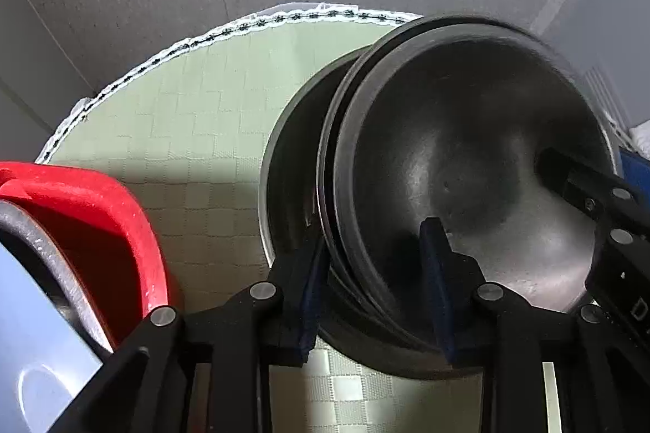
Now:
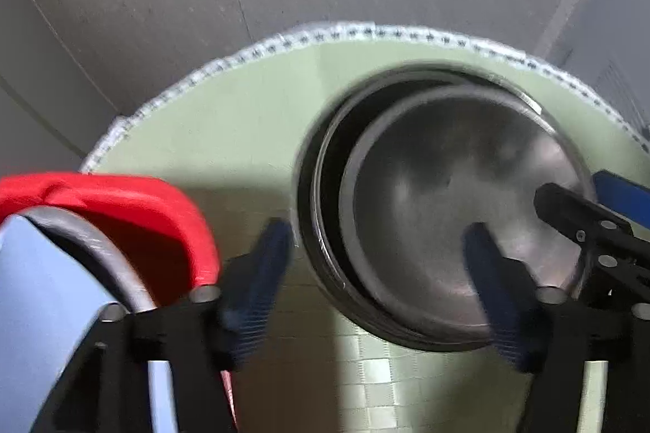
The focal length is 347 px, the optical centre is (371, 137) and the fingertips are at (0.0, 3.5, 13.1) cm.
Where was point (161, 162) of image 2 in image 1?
[120, 149]
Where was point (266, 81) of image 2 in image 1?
[235, 62]
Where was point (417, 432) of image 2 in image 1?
out of view
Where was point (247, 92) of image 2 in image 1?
[215, 73]
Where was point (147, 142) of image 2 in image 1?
[107, 126]
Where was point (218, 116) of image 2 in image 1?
[182, 100]
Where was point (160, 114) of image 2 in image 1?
[121, 96]
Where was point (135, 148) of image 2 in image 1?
[94, 133]
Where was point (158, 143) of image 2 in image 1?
[117, 128]
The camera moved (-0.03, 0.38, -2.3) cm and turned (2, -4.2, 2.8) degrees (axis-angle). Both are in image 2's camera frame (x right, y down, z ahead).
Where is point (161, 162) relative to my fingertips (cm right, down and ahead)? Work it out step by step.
Same point in image 1: (120, 149)
Lens distortion: too large to triangulate
Estimated depth ≈ 25.4 cm
Right of the camera ≈ -17.8 cm
Down from the camera ≈ 2.2 cm
Offset = (right, down, depth) − fingertips = (-17.8, 2.2, 25.4) − (0.0, 3.5, 13.1) = (-17.8, -1.3, 12.3) cm
Is that point where the fingertips would close? no
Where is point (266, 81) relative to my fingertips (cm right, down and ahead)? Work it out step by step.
Same point in image 1: (235, 62)
Lens distortion: small
With the camera's turn undone = (235, 62) rotated by (-2, 4.2, -2.8) degrees = (261, 82)
Shift in x = 261 − 266 = -5 px, too small to triangulate
Estimated depth ≈ 30.0 cm
Right of the camera ≈ -9.5 cm
Down from the camera ≈ -5.0 cm
Offset = (right, down, depth) − fingertips = (-9.5, -5.0, 30.0) − (0.0, 3.5, 13.1) = (-9.5, -8.5, 16.9) cm
Is that point where the fingertips would close? no
